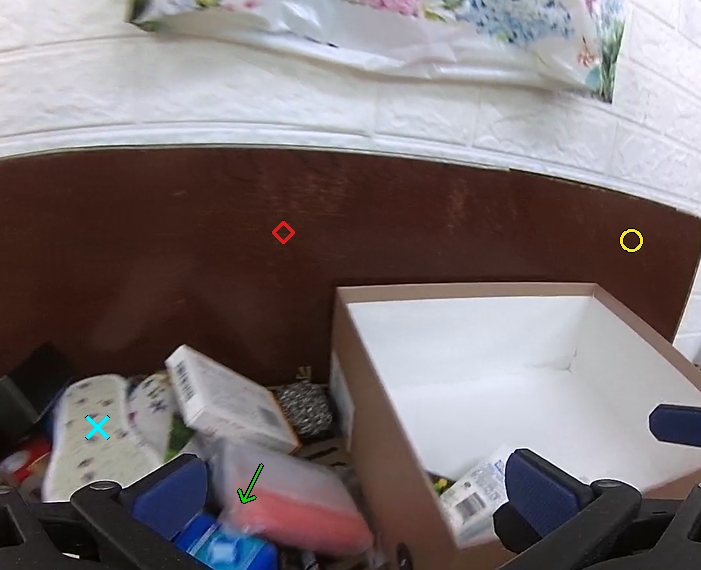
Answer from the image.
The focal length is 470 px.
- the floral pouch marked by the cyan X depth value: 12 inches
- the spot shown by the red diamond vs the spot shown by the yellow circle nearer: The spot shown by the red diamond
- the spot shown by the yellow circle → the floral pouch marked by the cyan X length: 23 inches
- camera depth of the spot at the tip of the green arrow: 10 inches
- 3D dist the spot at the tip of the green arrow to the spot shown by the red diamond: 9 inches
